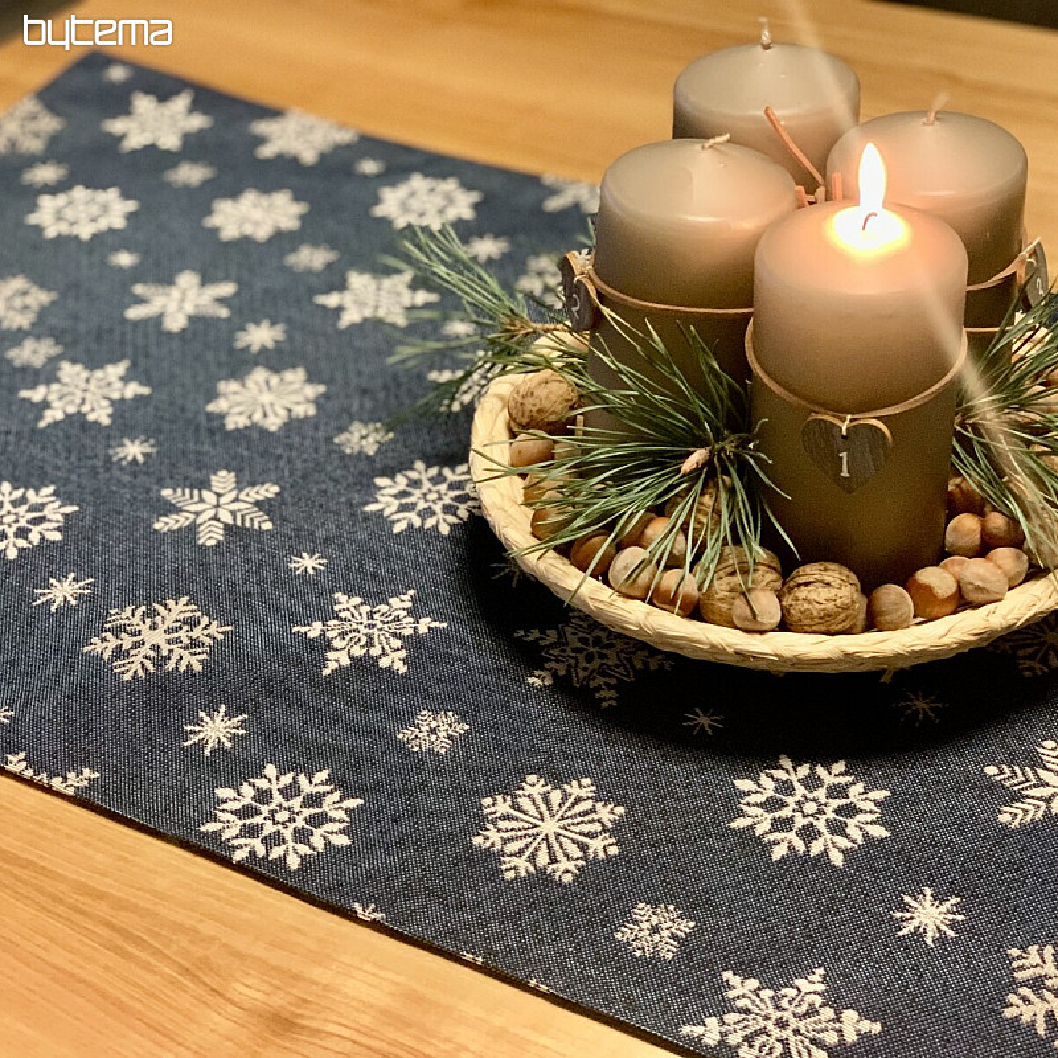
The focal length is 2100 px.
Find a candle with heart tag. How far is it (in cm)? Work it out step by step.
Pixel: (858, 378)
Edges: (866, 148), (866, 589)
Size in pixels = 589 - 148 = 441 px
True size ≈ 14.4 cm
Distance from the camera = focal length · true size / size in pixels = 2100 · 14.4 / 441 = 68.6 cm
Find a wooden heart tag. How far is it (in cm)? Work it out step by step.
Pixel: (847, 448)
Edges: (802, 435), (888, 458)
Size in pixels = √((888 - 802)² + (458 - 435)²) = 89 px
True size ≈ 2.9 cm
Distance from the camera = focal length · true size / size in pixels = 2100 · 2.9 / 89 = 68.4 cm
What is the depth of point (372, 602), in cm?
81.5
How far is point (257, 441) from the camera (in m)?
0.906
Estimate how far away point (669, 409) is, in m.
0.733
